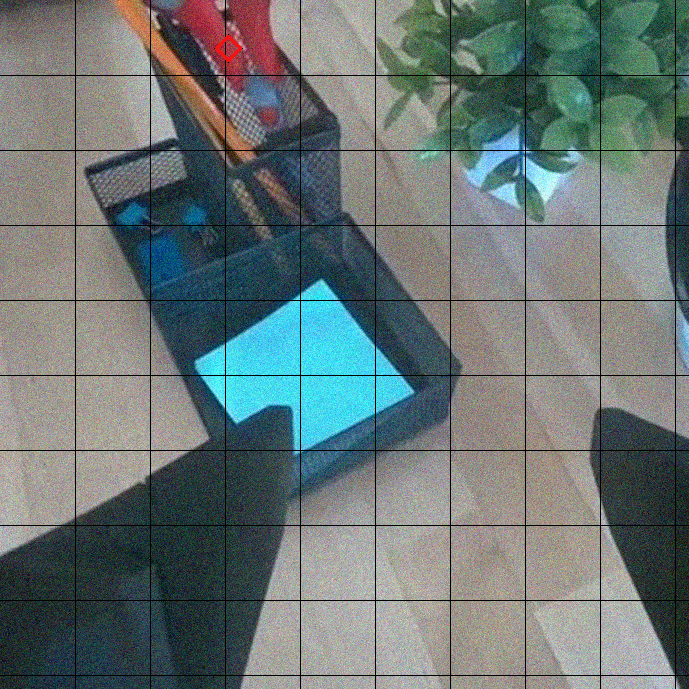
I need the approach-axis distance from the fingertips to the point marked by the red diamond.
~17.9 cm.
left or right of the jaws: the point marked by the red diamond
Left.
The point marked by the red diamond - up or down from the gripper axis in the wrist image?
Up.
